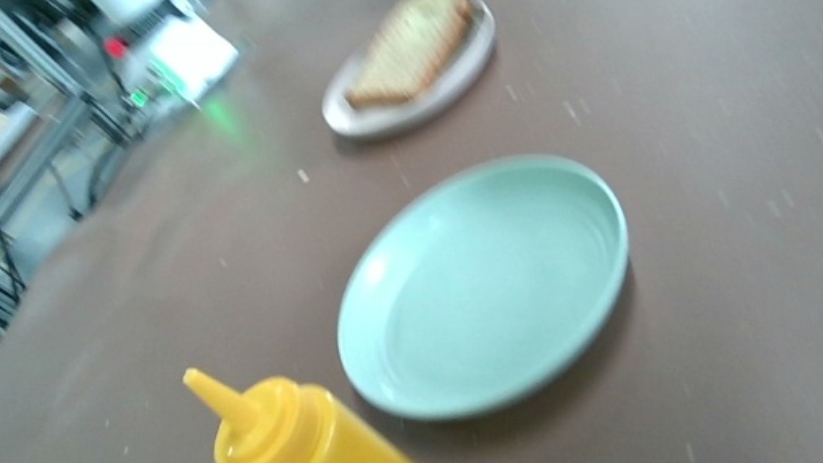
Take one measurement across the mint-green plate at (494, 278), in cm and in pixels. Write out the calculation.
Actual size ≈ 19.3 cm
Edges: (354, 383), (612, 195)
Apparent size = √((612 - 354)² + (383 - 195)²) = 319 px
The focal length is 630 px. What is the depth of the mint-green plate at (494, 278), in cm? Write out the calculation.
Depth = focal length × actual size / apparent size = 630 × 19.3 / 319 = 38.1 cm
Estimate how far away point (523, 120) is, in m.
0.512
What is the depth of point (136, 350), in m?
0.623
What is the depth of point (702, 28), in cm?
46.1
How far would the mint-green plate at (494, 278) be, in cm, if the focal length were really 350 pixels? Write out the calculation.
Depth = focal length × actual size / apparent size = 350 × 19.3 / 319 = 21.2 cm
